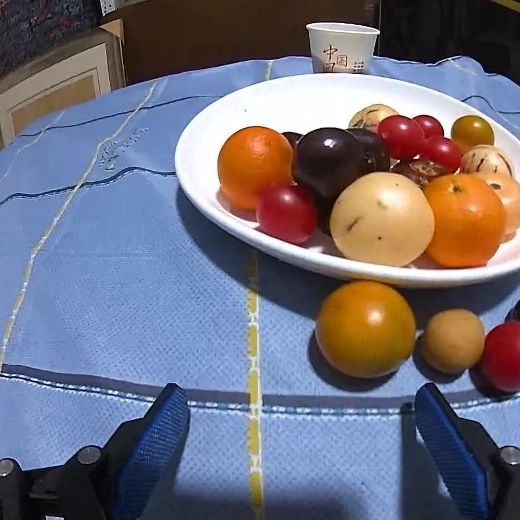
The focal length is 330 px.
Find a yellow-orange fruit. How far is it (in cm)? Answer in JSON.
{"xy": [365, 328], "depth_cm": 11.0}
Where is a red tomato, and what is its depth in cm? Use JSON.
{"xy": [512, 355], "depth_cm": 11.0}
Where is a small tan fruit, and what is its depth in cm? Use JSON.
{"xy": [453, 341], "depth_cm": 11.8}
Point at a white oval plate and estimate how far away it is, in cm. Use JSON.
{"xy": [283, 104], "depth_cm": 24.9}
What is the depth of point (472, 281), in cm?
12.1
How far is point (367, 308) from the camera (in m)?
0.112
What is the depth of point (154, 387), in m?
0.130
